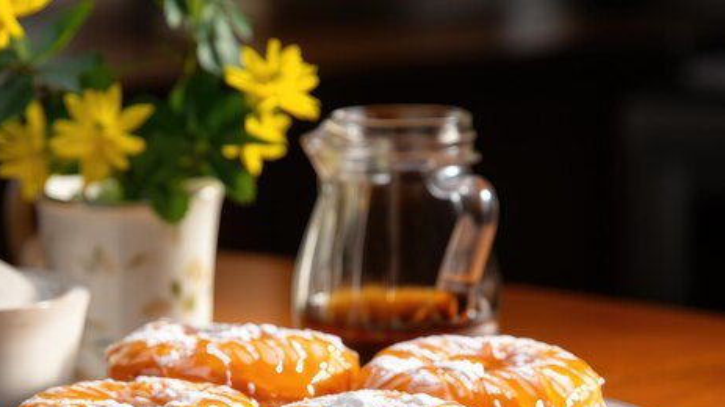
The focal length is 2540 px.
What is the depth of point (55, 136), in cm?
119.8
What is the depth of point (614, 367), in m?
1.244
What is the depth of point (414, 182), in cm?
118.7
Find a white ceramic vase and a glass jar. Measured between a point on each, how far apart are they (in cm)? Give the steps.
White ceramic vase: pixel (133, 263), depth ≈ 121.5 cm
Glass jar: pixel (396, 227), depth ≈ 118.7 cm
Difference in the image plane ≈ 12.5 cm
Depth difference = 121.5 − 118.7 = 2.8 cm
Straight-line distance = √(difference in the image plane² + depth difference²) = √(12.5² + 2.8²) = 12.8 cm
